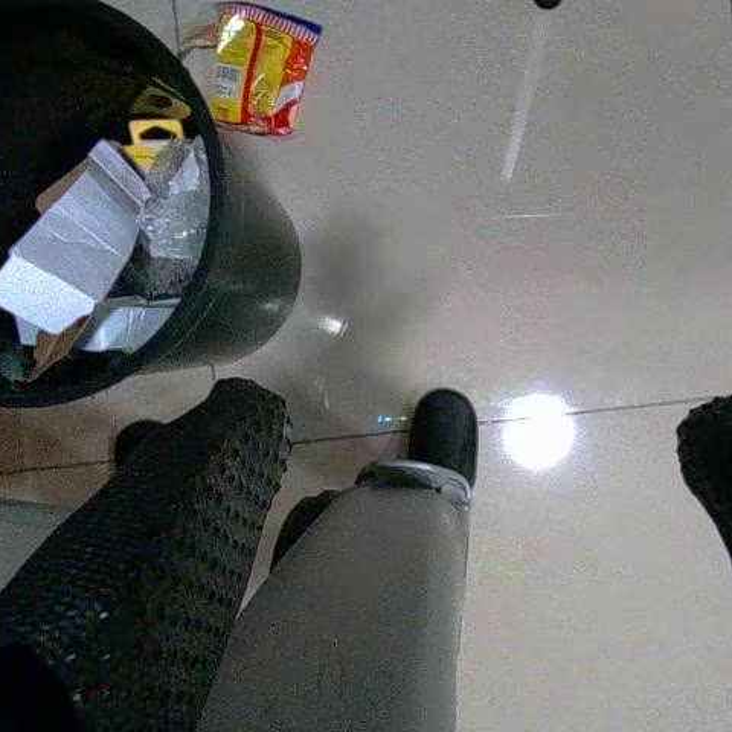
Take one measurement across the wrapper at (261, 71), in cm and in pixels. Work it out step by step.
Real size ≈ 8.6 cm
Edges: (214, 57), (305, 84)
Apparent size = √((305 - 214)² + (84 - 57)²) = 95 px
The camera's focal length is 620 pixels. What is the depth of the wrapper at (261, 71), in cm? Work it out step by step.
Depth = focal length × real size / apparent size = 620 × 8.6 / 95 = 56.1 cm
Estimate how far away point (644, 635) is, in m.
0.62
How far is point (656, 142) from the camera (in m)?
0.62
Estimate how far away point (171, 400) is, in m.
0.63
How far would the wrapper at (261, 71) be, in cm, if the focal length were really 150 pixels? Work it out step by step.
Depth = focal length × real size / apparent size = 150 × 8.6 / 95 = 13.6 cm
